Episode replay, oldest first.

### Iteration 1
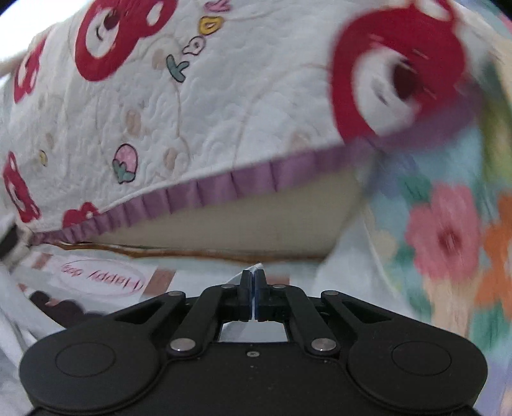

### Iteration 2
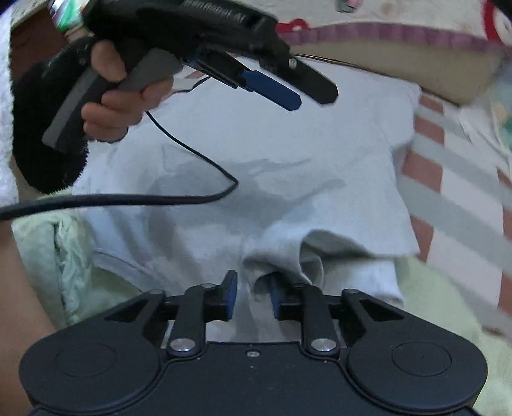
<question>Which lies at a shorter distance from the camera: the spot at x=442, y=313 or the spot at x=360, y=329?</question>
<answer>The spot at x=360, y=329.</answer>
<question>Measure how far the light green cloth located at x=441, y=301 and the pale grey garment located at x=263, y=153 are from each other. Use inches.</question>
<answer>11.9 inches.</answer>
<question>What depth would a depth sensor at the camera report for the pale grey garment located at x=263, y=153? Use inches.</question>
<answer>13.3 inches.</answer>
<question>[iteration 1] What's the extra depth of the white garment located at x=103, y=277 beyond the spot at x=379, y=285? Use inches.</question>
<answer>3.3 inches.</answer>
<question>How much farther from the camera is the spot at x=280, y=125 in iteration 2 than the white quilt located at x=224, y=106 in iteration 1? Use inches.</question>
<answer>3.6 inches.</answer>
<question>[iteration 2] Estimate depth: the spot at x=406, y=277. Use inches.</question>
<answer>7.9 inches.</answer>
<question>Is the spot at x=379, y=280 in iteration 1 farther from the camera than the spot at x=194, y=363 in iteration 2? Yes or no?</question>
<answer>Yes.</answer>
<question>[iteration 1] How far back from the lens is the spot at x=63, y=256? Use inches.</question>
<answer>18.6 inches.</answer>
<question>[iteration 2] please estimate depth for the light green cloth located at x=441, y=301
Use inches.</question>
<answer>6.9 inches.</answer>
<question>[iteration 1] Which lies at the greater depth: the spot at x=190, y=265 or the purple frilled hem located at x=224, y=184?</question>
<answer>The spot at x=190, y=265.</answer>
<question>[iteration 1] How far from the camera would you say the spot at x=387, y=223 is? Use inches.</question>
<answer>12.2 inches.</answer>
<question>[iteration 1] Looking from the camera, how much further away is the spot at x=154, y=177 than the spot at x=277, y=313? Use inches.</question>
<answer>10.5 inches.</answer>
